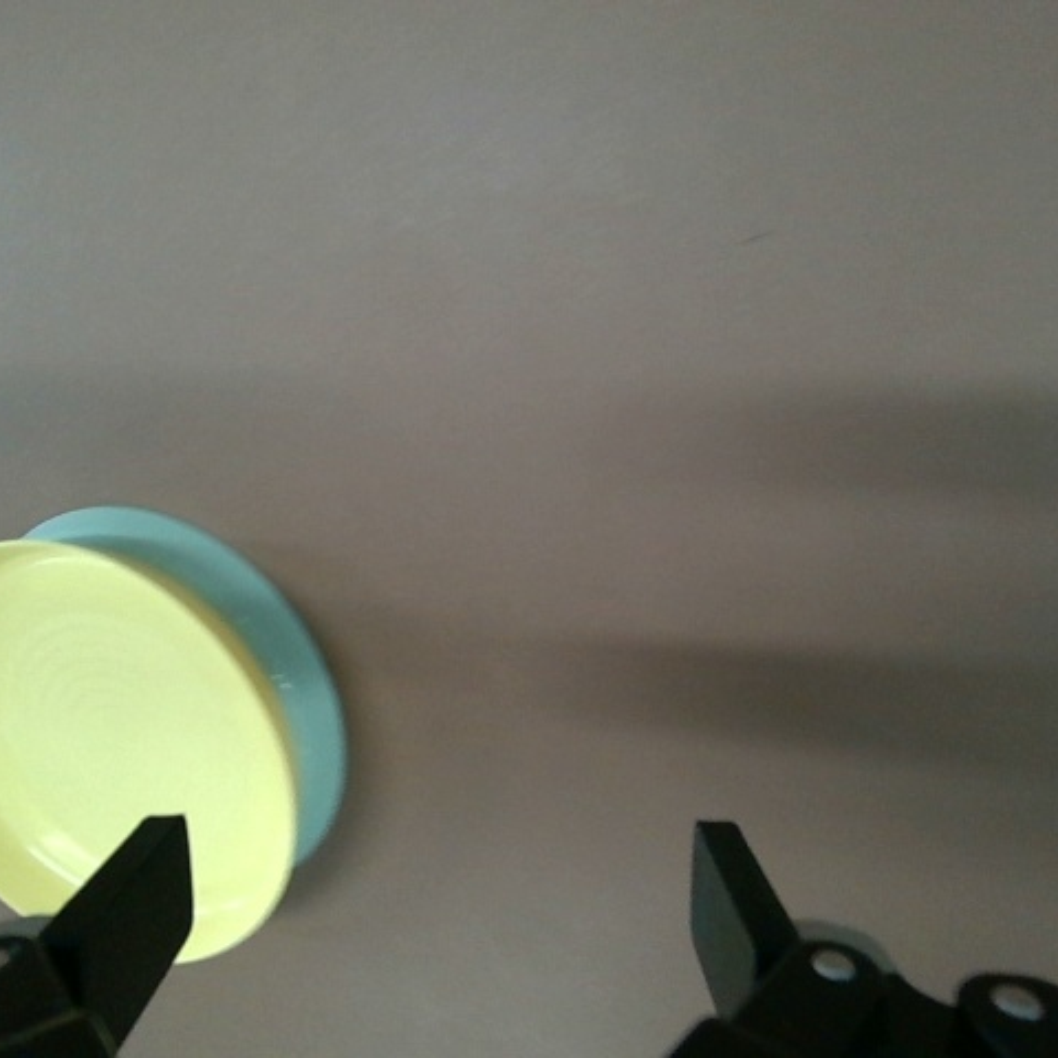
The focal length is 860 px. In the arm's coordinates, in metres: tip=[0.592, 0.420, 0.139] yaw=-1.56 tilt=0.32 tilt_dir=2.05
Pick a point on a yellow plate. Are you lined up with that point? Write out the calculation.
Yellow plate: at (73, 699)
Spot straight below the gripper: (588, 607)
Offset right in the picture ≈ -0.207 m
Offset up in the picture ≈ -0.053 m
Picture right, in the arm's axes = (cos(yaw), sin(yaw)) = (cos(-1.56), sin(-1.56)) = (0.011, -1.000)
Picture up, in the arm's axes = (-sin(yaw), cos(yaw)) = (1.000, 0.011)
Move = offset right · picture right + offset up · picture up = -0.207 · (0.011, -1.000) + (-0.053) · (1.000, 0.011) = (-0.055, 0.206) m
New position = tip + move = (0.592, 0.420) + (-0.055, 0.206) = (0.537, 0.626) m
Distance to move = √((-0.055)² + 0.206²) = 0.213 m
Lined up (within 0.02 m)? 0.213 ≥ 0.02, so no
